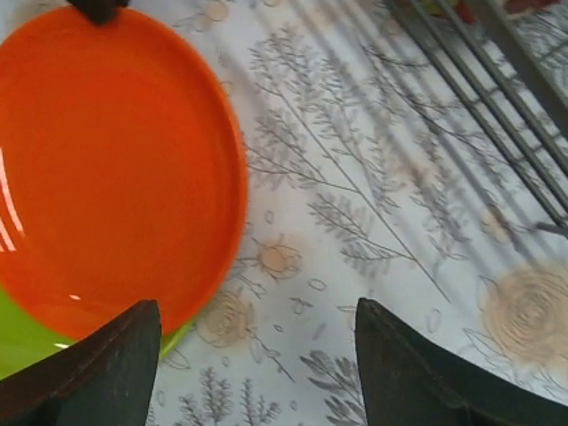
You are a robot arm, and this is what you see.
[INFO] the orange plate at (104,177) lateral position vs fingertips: 0.073 m to the left
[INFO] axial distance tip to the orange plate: 0.103 m
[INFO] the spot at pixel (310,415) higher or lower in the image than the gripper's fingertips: lower
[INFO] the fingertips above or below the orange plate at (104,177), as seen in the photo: below
